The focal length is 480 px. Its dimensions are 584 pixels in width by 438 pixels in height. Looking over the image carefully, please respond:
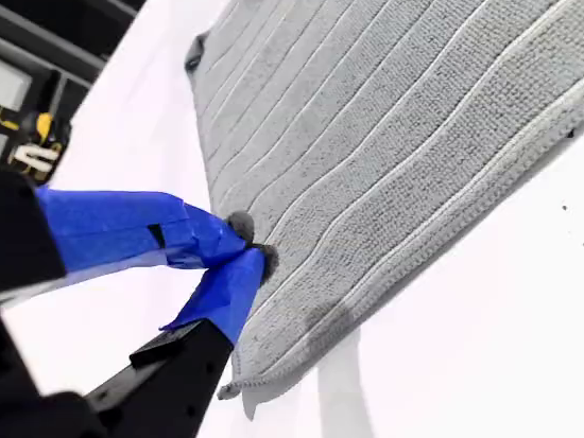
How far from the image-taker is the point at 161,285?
0.280m

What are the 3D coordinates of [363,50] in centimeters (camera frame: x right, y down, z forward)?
(3.1, -7.2, 20.3)

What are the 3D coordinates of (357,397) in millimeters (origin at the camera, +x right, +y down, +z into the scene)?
(20, 53, 146)

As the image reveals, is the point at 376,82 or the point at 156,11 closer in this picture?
the point at 376,82

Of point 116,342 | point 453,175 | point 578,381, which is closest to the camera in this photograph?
point 578,381

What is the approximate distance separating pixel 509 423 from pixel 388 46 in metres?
0.142

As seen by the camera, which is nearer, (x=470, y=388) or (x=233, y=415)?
(x=470, y=388)

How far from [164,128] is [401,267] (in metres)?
0.307

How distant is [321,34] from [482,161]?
129 mm

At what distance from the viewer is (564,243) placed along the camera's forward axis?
0.376 ft

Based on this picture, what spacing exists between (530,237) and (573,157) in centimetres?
2.3

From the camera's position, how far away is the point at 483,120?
143mm

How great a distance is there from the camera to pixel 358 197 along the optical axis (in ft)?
0.568

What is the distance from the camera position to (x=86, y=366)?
0.326 m

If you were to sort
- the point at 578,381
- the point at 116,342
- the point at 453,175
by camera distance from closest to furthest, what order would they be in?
the point at 578,381 → the point at 453,175 → the point at 116,342

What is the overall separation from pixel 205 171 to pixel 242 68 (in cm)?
7.0

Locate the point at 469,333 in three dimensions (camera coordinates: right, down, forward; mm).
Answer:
(46, 30, 125)

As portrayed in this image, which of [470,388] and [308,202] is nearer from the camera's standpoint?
[470,388]

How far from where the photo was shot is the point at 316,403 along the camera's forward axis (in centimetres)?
15.7

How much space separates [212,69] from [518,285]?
0.913 feet

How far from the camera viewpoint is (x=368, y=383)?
14.4 centimetres

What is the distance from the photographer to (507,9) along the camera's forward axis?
15.1 cm

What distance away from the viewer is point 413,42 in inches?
7.08
